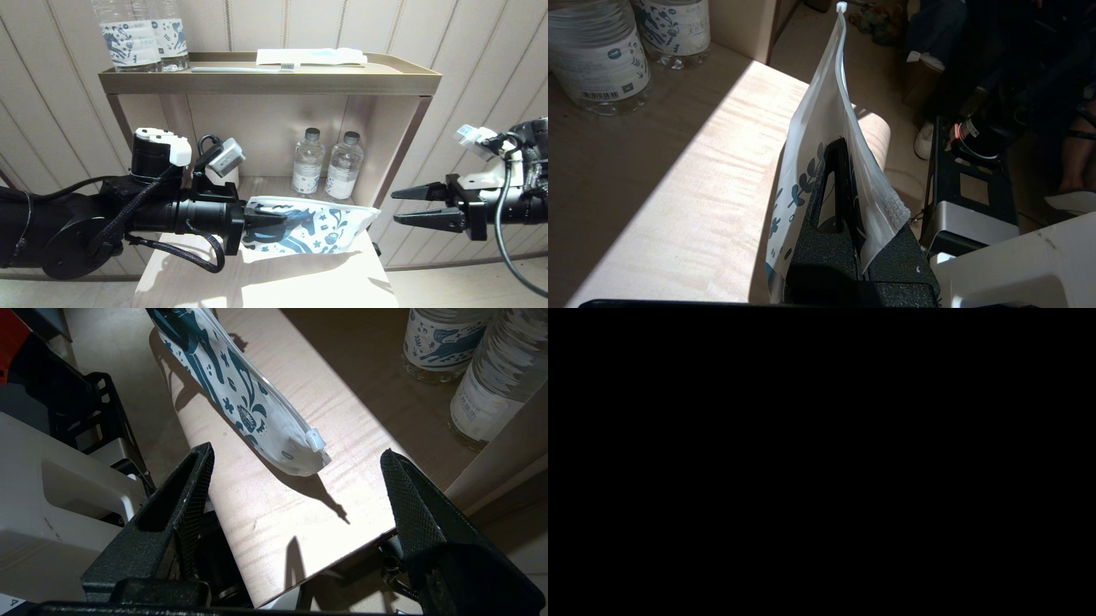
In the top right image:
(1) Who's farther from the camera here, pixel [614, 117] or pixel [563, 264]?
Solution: Pixel [614, 117].
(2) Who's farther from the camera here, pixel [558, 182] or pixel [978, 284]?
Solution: Pixel [978, 284].
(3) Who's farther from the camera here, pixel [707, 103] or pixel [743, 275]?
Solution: Pixel [707, 103].
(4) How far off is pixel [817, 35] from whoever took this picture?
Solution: 185.8 cm.
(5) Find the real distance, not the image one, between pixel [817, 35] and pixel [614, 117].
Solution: 178.4 cm.
